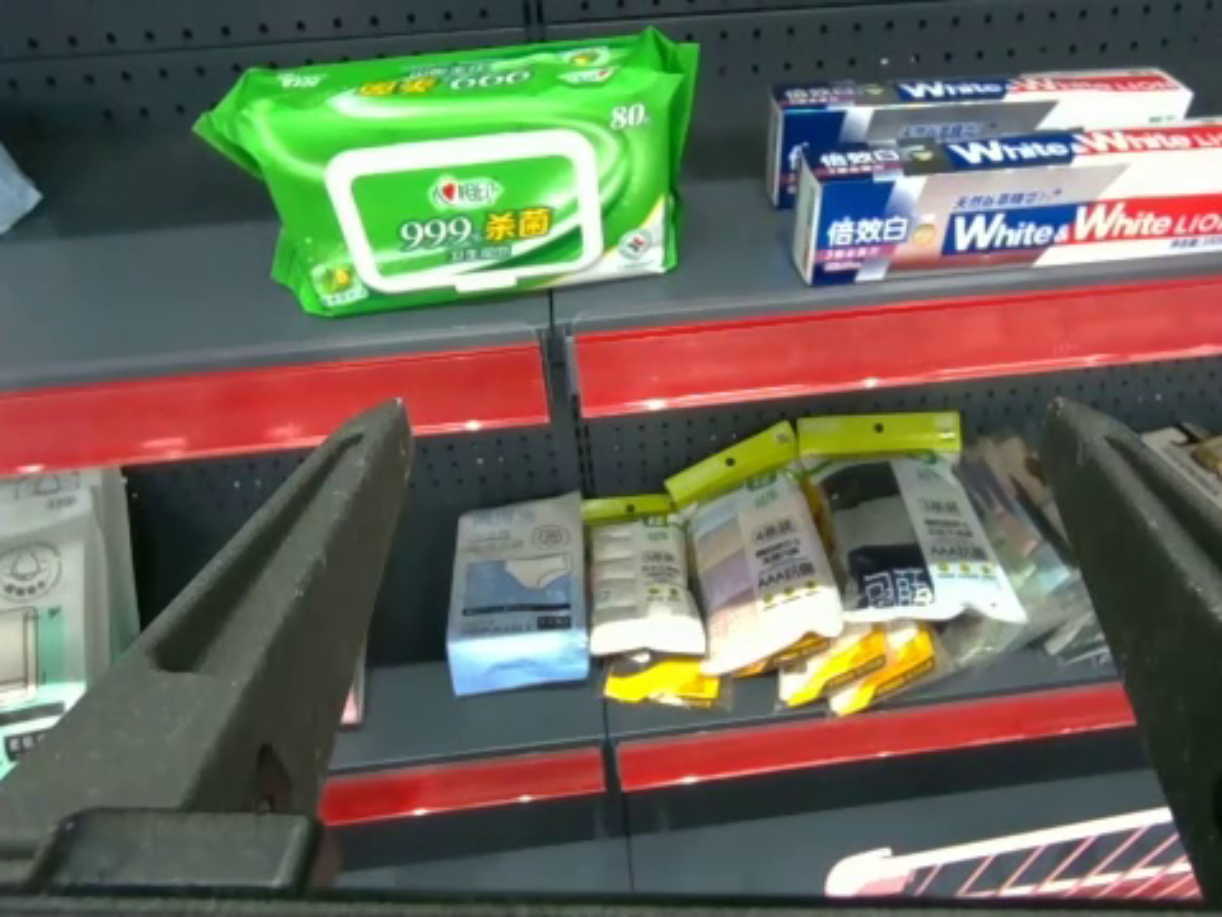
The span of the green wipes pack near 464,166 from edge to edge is 0.112 m.
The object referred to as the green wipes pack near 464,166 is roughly 0.187 m long.
